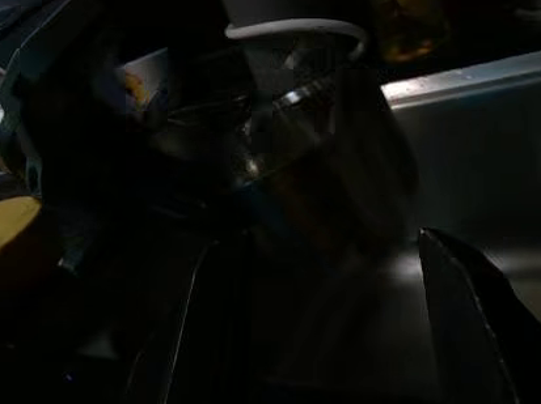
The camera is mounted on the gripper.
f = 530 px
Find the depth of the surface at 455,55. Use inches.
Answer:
Depth: 19.2 in.
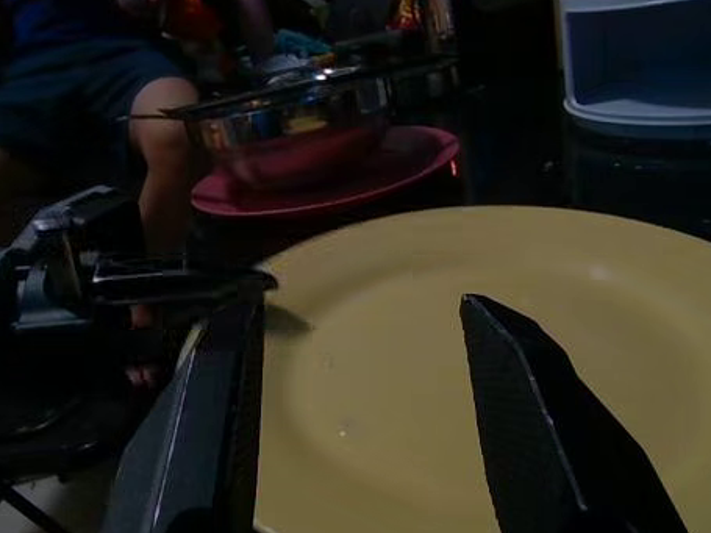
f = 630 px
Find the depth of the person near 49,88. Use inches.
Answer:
Depth: 41.3 in.
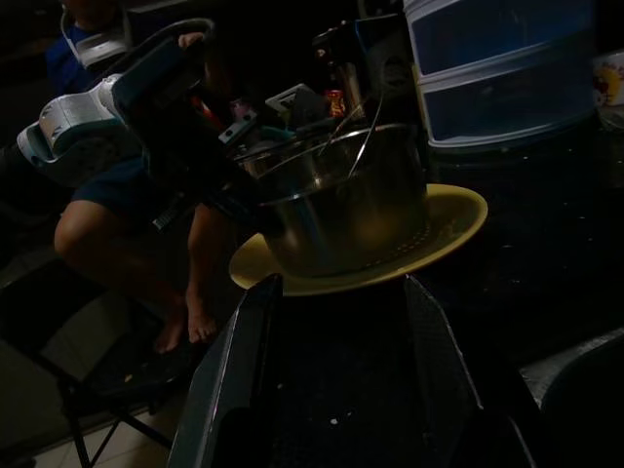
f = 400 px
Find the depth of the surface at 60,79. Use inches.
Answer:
Depth: 44.5 in.
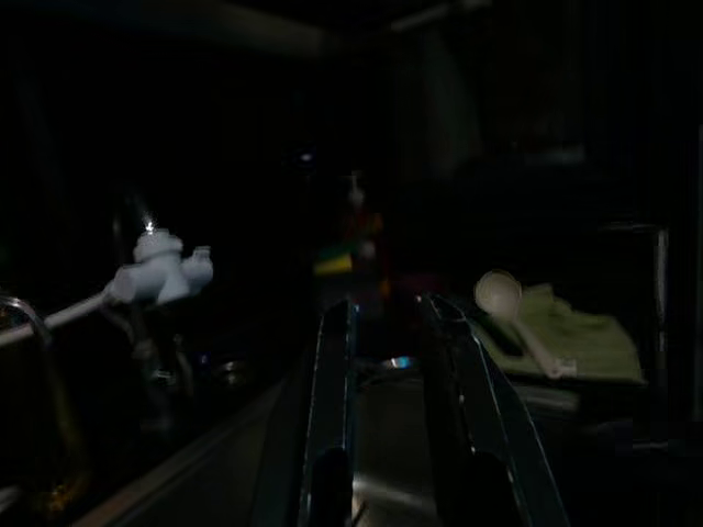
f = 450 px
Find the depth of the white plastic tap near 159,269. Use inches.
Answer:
Depth: 14.8 in.
